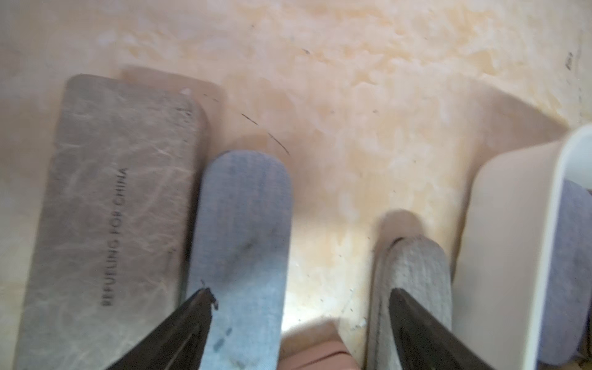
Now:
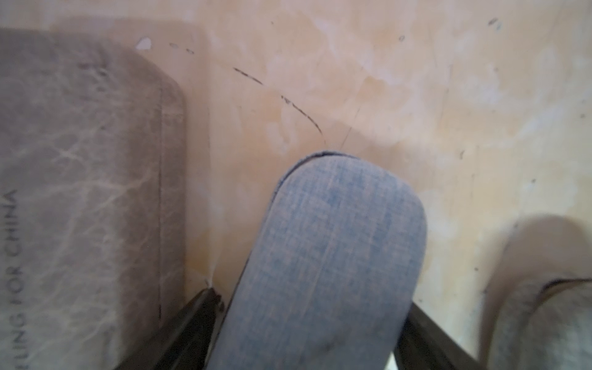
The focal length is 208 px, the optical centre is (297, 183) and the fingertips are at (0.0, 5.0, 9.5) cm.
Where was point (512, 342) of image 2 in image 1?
[381, 270]
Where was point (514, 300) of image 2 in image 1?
[383, 250]
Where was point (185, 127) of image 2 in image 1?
[209, 143]
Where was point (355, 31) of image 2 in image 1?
[309, 105]
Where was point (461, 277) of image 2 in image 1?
[361, 242]
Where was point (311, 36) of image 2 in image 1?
[286, 104]
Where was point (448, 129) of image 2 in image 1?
[354, 161]
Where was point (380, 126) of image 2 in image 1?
[321, 156]
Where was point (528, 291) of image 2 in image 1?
[388, 244]
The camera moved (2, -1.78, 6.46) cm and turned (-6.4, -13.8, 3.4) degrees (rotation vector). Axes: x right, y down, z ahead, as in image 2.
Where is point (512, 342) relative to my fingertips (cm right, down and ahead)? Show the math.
In image 1: (381, 270)
Lens distortion: small
Corrected for the turn = (381, 270) rotated by (6.4, 13.8, -3.4) degrees = (447, 247)
Disparity in y = 247 − 342 = -95 px
Pixels from centre = 247 − 183 = 64 px
Depth = (focal length × move down − pixels from centre × move ahead) ÷ disparity = (208 × (-1.78) − 64 × 6.46) ÷ (-95) = (-370.24 − 413.44) ÷ (-95) = -783.68 ÷ (-95) = 8.2 cm
Right of the camera ≈ 8.6 cm
Down from the camera ≈ 6.0 cm
Offset = (right, down, depth) − fingertips = (8.6, 6.0, 8.2) − (0.0, 5.0, 9.5) = (8.6, 1.0, -1.3) cm
Would closing now pinch that exact spot? no
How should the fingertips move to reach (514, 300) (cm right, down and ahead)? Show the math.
In image 1: (383, 250)
Lens distortion: small
Corrected for the turn = (383, 250) rotated by (6.4, 13.8, -3.4) degrees = (449, 225)
Disparity in y = 225 − 300 = -75 px
Pixels from centre = 225 − 183 = 42 px
Depth = (focal length × move down − pixels from centre × move ahead) ÷ disparity = (208 × (-1.78) − 42 × 6.46) ÷ (-75) = (-370.24 − 271.32) ÷ (-75) = -641.56 ÷ (-75) = 8.6 cm
Right of the camera ≈ 9.1 cm
Down from the camera ≈ 4.5 cm
Offset = (right, down, depth) − fingertips = (9.1, 4.5, 8.6) − (0.0, 5.0, 9.5) = (9.1, -0.5, -0.9) cm
Would closing now pinch that exact spot? no
